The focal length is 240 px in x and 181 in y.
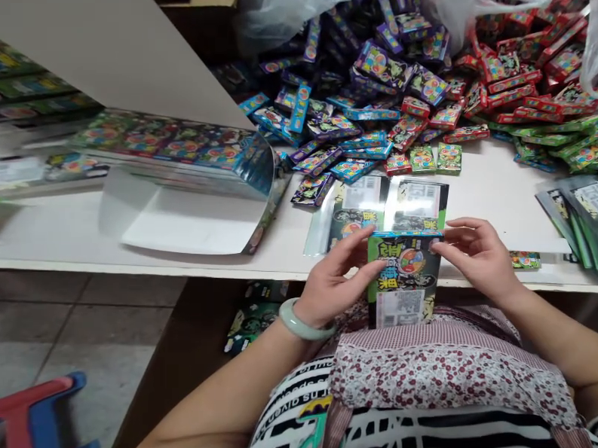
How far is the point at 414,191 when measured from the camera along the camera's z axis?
1.269ft

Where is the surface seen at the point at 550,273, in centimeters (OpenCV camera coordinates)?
(37.1, 10.6, 25.8)

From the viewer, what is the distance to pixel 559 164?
0.303 meters

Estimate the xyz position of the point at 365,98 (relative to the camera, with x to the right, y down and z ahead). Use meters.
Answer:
(0.113, -0.304, 0.444)

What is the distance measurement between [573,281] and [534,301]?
0.564 ft

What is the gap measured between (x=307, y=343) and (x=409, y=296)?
12.6cm

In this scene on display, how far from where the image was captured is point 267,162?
0.417 m

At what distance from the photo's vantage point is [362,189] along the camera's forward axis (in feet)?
1.363

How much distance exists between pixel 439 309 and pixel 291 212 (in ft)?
1.035

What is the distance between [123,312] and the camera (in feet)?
4.378

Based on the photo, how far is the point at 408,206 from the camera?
1.250 feet

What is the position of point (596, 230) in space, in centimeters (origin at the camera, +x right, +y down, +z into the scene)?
(43.9, 1.2, 22.7)

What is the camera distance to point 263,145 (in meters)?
0.408

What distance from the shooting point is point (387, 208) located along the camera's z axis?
0.393 metres

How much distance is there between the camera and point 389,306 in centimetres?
28.8
